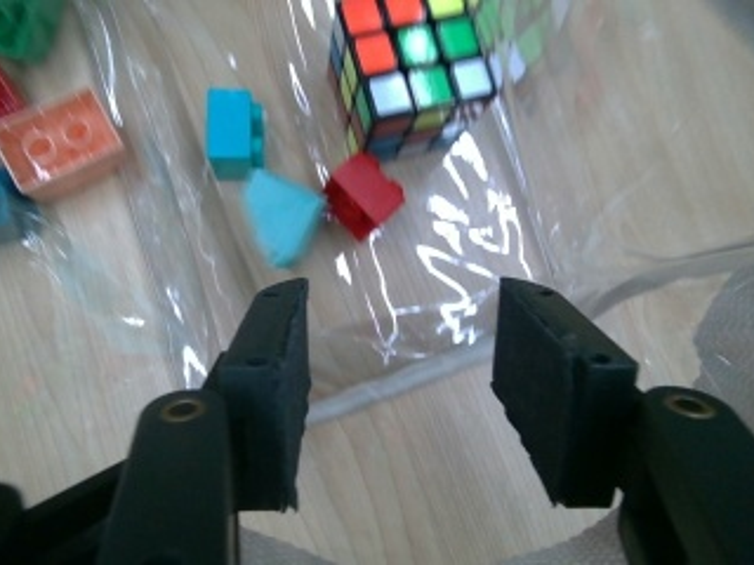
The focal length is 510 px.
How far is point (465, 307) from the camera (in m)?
0.26
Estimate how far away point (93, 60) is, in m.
0.25
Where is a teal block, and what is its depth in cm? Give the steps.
Position in the image: (286, 208)
Endpoints: (243, 203), (312, 238)
Size in pixels = √((312 - 243)² + (238 - 203)²) = 77 px
Actual size ≈ 3.3 cm
Depth = focal length · actual size / size in pixels = 510 · 3.3 / 77 = 21.9 cm
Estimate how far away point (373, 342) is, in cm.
25.2
